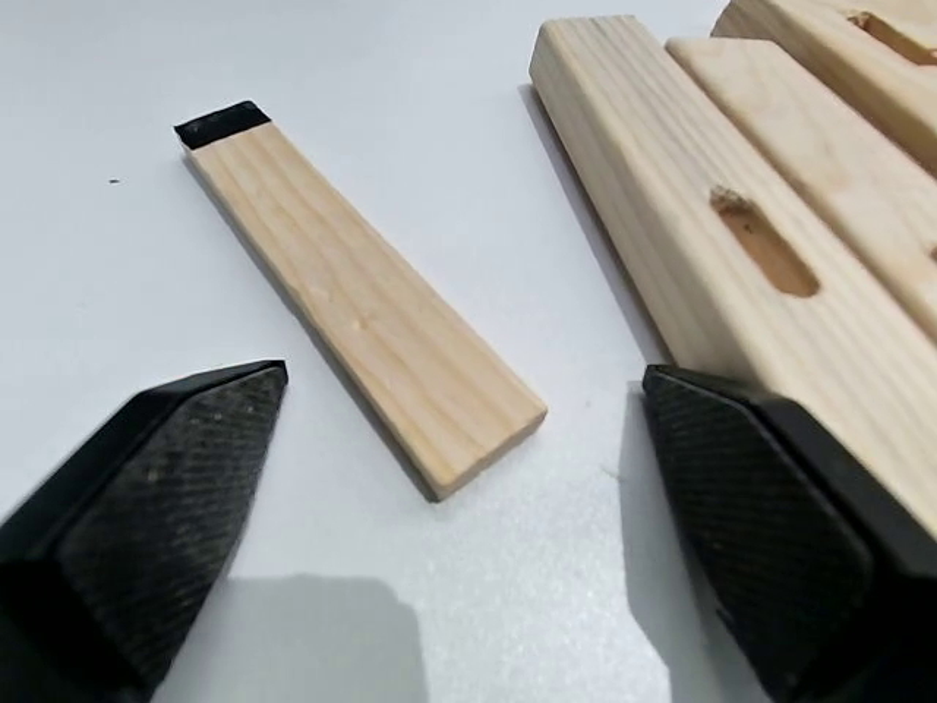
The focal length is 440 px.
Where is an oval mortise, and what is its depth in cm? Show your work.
Pixel: (766, 248)
Endpoints: (715, 187), (808, 296)
Apparent size = sqrt((808 - 715)**2 + (296 - 187)**2) = 143 px
Actual size ~ 3.2 cm
Depth = focal length * actual size / apparent size = 440 * 3.2 / 143 = 9.8 cm
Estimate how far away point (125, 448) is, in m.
0.058
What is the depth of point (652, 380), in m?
0.094
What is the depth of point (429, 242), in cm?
12.6
